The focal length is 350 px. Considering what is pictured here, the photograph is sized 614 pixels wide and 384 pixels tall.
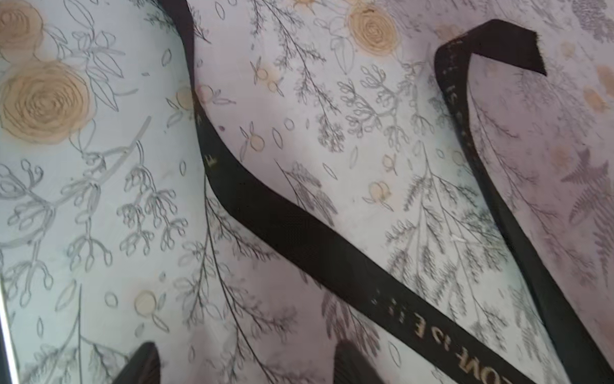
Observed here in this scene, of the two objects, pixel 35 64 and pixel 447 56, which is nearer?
pixel 35 64

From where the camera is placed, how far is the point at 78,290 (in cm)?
12.9

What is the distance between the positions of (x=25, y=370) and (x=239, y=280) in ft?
0.286

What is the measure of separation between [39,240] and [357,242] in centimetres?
14.9

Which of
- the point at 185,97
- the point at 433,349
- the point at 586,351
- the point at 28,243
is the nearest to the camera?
the point at 28,243

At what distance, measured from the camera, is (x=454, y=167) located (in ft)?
0.780

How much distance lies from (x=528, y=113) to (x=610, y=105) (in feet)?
0.338

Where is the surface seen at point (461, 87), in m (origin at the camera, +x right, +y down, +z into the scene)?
(0.098, -0.065, 0.244)

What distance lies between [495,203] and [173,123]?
199mm

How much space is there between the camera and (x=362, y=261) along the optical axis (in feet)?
0.621

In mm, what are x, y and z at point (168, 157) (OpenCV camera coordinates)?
(-67, -16, 157)

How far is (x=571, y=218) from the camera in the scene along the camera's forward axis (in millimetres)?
272

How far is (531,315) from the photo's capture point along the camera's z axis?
23.3 centimetres

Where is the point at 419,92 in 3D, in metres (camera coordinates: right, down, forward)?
(0.072, -0.063, 0.242)

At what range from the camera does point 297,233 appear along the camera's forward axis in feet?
0.578

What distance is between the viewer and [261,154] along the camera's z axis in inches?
7.06

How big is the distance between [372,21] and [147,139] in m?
0.171

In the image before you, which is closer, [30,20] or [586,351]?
[30,20]

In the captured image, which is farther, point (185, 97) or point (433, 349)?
point (433, 349)

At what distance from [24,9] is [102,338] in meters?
0.148

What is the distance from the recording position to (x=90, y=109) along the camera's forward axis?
0.145 m

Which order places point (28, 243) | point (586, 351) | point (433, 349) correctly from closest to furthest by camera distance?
point (28, 243) → point (433, 349) → point (586, 351)

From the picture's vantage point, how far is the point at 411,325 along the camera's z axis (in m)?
0.193
